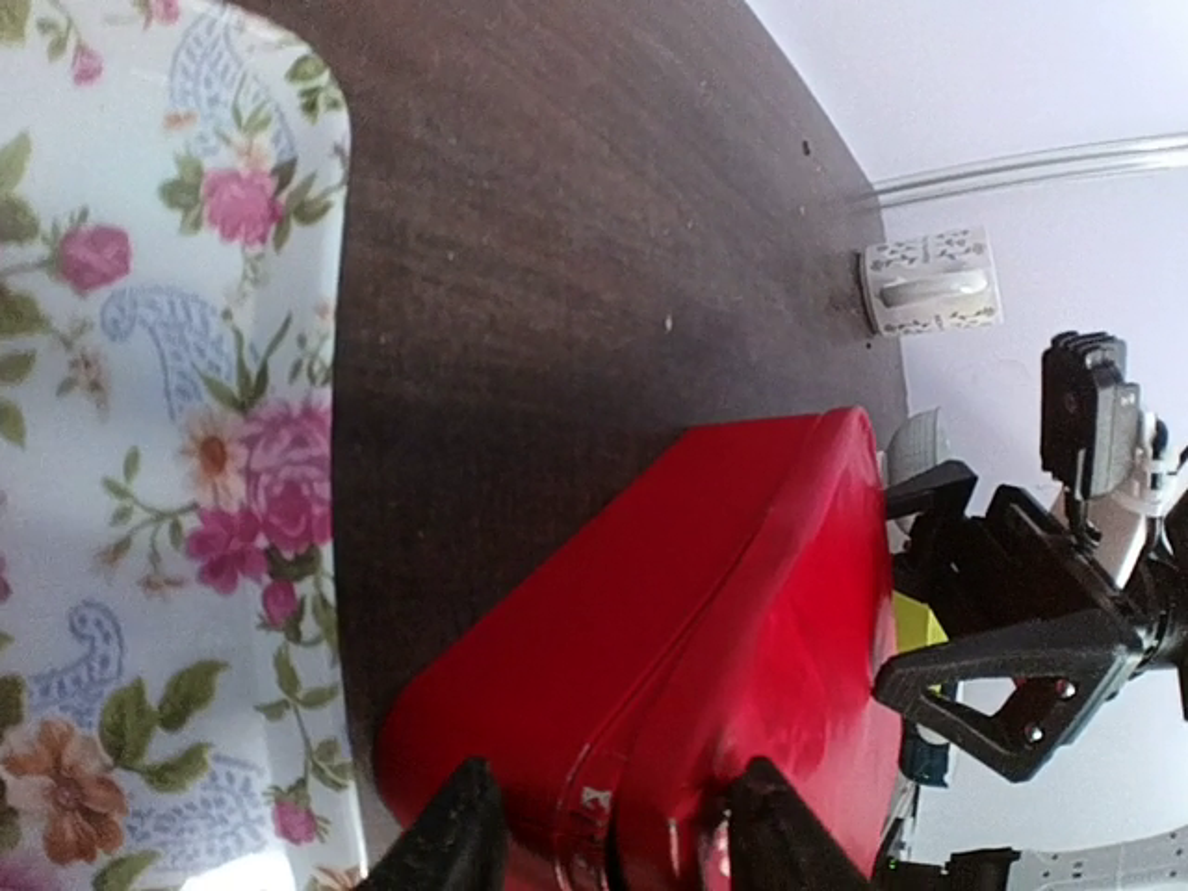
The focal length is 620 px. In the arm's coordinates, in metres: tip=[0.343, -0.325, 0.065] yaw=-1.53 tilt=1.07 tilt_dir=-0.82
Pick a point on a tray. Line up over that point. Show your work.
Tray: pixel (175, 134)
Where the gripper would land: (617, 787)
Offset right in the picture ≈ -0.073 m
Offset up in the picture ≈ 0.110 m
Picture right, in the arm's axes = (cos(yaw), sin(yaw)) = (cos(-1.53), sin(-1.53)) = (0.041, -0.999)
Picture up, in the arm's axes = (-sin(yaw), cos(yaw)) = (0.999, 0.041)
Move = offset right · picture right + offset up · picture up = -0.073 · (0.041, -0.999) + 0.110 · (0.999, 0.041) = (0.107, 0.077) m
Target = tip + move = (0.343, -0.325) + (0.107, 0.077) = (0.450, -0.248) m
Length of the move = √(0.107² + 0.077²) = 0.132 m
Lined up before the move (within 0.02 m)? 0.132 ≥ 0.02, so no
